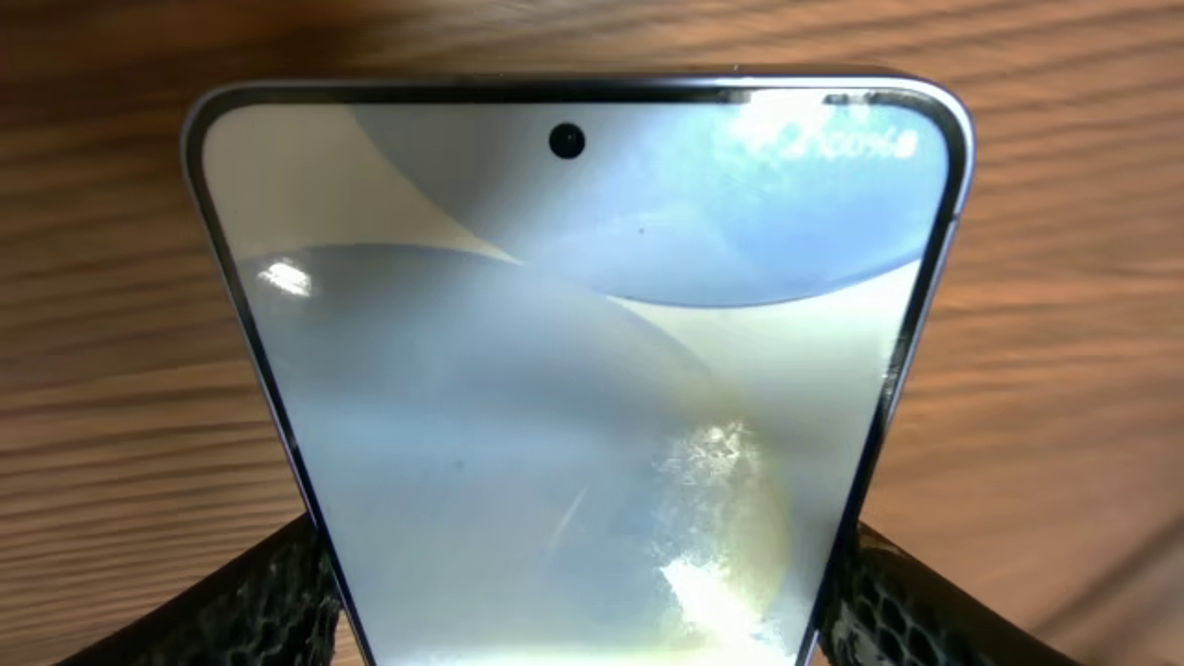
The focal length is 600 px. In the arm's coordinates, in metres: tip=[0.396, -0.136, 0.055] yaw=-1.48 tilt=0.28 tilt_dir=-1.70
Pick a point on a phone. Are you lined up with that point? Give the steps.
Phone: at (581, 280)
Going straight down, the gripper lands at: (587, 546)
Error right in the picture ≈ -0.003 m
Error up in the picture ≈ 0.049 m
Picture right, in the arm's axes = (cos(yaw), sin(yaw)) = (cos(-1.48), sin(-1.48)) = (0.091, -0.996)
Picture up, in the arm's axes = (-sin(yaw), cos(yaw)) = (0.996, 0.091)
Move = error right × picture right + error up × picture up = -0.003 × (0.091, -0.996) + 0.049 × (0.996, 0.091) = (0.049, 0.007) m
Goal = tip + move = (0.396, -0.136) + (0.049, 0.007) = (0.445, -0.129) m
Distance to move = √(0.049² + 0.007²) = 0.049 m
Lined up (within 0.02 m)? 0.049 ≥ 0.02, so no
